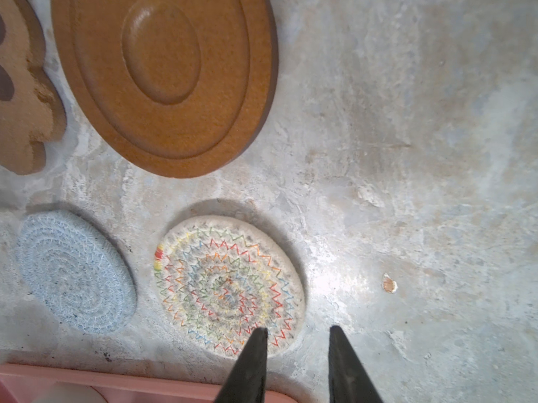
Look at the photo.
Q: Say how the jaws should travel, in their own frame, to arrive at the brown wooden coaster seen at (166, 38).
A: 5.6 centimeters left, 10.0 centimeters up, 7.2 centimeters forward
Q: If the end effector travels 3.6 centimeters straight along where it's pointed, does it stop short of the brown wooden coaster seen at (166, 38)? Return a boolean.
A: True
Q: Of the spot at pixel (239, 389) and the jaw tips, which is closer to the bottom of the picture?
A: The spot at pixel (239, 389)
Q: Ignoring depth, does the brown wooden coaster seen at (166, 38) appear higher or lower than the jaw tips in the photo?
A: Higher
